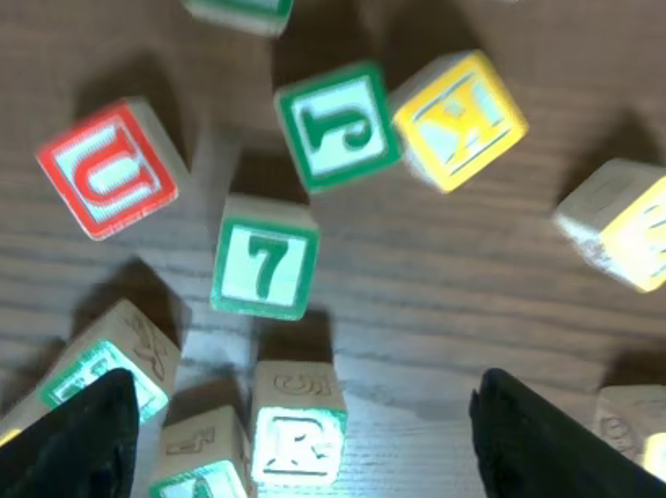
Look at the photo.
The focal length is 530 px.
Prompt: Which way do you shift the gripper sideways to widen the gap between it and the yellow-faced cube located at x=461, y=124?
Response: Left

Prompt: With respect to the image's vertical axis, is the yellow block located at x=663, y=228 displaced down or up from the yellow-faced cube located at x=461, y=124?
Response: Down

Prompt: which way does the pale numbered cube located at x=341, y=137 move in the image to get to the yellow block located at x=663, y=228, up or down?
Response: Down

Prompt: Which way across the photo must the yellow block located at x=663, y=228 be dragged so that it reaches the red-lettered cube located at x=113, y=163? Answer right or left.
Response: Left

Prompt: If the robot picked up the pale numbered cube located at x=341, y=137, would it need to carry it left or right to reach the yellow block located at x=663, y=228?
Response: Right

Prompt: Does forward motion of 20 cm put the gripper's fingertips on the near side of the point level with the red-lettered cube located at x=113, y=163? Reply YES or NO.
Response: NO

